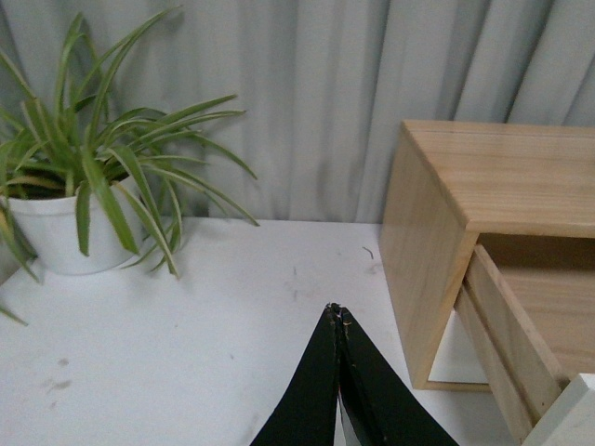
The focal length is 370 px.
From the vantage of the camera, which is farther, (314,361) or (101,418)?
(101,418)

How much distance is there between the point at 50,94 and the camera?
0.523 meters

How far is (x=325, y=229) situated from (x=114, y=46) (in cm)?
41.0

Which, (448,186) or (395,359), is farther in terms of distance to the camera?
(395,359)

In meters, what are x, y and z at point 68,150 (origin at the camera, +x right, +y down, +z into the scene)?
(-0.292, -0.099, 0.468)

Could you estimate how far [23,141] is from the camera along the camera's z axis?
429 mm

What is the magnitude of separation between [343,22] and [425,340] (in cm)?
39.5

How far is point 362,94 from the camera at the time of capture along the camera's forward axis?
0.527 meters

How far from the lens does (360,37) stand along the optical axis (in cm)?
48.4

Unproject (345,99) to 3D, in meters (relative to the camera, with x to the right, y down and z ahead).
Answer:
(0.069, -0.185, 0.532)

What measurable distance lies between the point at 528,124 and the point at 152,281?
1.887 feet

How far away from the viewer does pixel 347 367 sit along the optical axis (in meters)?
0.077

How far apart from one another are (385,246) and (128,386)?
377 mm

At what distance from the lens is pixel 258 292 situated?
50.9cm

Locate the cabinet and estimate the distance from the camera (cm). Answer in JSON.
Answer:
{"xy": [437, 242], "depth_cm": 33.5}

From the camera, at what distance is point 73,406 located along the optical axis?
361 millimetres

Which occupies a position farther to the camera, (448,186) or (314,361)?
(448,186)

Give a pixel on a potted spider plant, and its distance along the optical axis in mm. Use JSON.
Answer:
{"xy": [56, 232], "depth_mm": 463}

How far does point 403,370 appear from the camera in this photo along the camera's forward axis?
1.340ft
